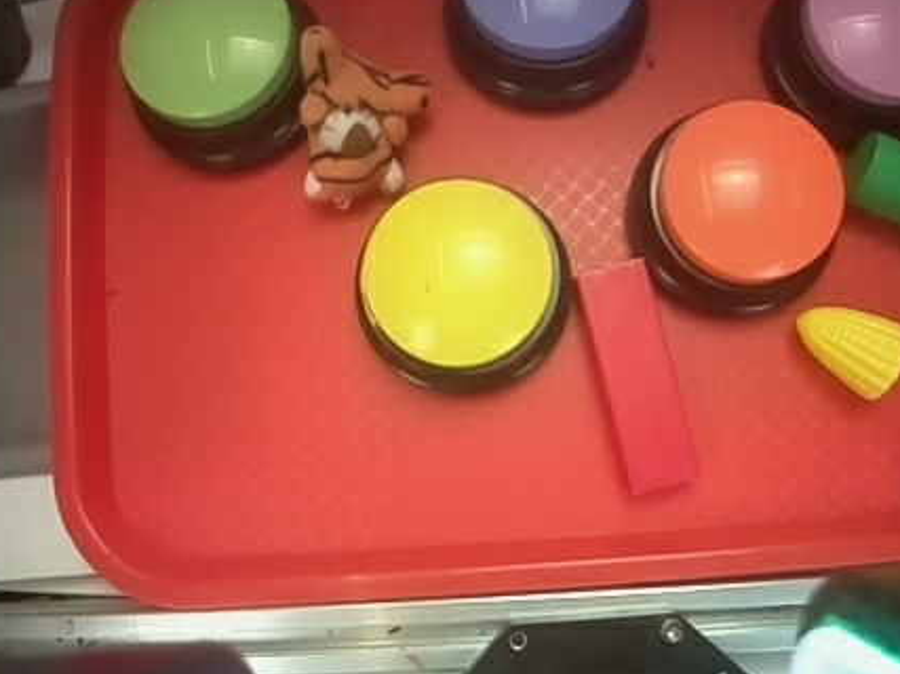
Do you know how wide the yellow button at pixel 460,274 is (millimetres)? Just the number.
81
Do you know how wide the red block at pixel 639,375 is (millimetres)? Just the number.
29
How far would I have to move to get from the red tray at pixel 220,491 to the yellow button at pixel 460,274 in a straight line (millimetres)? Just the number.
139
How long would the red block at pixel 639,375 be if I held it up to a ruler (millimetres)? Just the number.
92
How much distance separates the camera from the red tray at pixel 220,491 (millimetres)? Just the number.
290
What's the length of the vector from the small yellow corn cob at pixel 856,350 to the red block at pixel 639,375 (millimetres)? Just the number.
85
